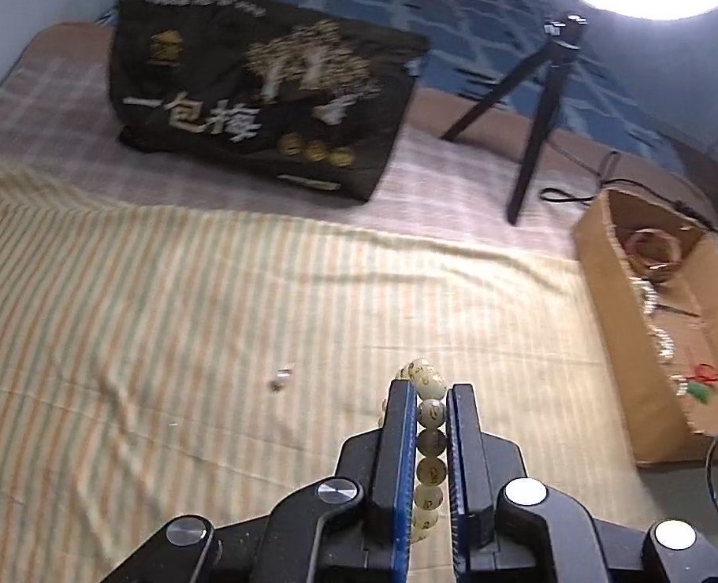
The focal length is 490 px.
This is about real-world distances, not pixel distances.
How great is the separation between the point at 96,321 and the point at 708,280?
21.94 inches

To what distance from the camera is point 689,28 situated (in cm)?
138.6

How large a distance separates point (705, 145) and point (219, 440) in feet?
7.909

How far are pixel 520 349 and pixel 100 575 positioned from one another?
312 mm

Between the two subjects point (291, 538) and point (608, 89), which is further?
point (608, 89)

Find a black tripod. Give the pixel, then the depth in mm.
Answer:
(551, 94), 388 mm

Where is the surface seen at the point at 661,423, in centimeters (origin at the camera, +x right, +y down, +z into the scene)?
(20.3, 9.4, 27.7)

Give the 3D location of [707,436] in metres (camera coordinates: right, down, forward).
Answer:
(0.222, 0.099, 0.246)

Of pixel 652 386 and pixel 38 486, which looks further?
pixel 652 386

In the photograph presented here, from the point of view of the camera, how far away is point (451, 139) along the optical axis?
500 millimetres

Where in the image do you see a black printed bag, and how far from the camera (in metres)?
(262, 92), 0.334 metres

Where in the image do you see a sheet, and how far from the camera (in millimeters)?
(279, 380), 283 millimeters

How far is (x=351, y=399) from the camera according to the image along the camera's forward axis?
288 mm

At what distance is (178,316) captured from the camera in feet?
0.945

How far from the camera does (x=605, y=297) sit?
1.213 feet

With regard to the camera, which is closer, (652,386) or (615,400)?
(652,386)

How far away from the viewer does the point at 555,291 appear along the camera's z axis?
39.0 centimetres

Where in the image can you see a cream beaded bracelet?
(429, 431)

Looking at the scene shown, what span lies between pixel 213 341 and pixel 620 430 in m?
0.293

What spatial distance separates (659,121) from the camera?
5.748ft

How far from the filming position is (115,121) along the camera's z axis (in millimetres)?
379
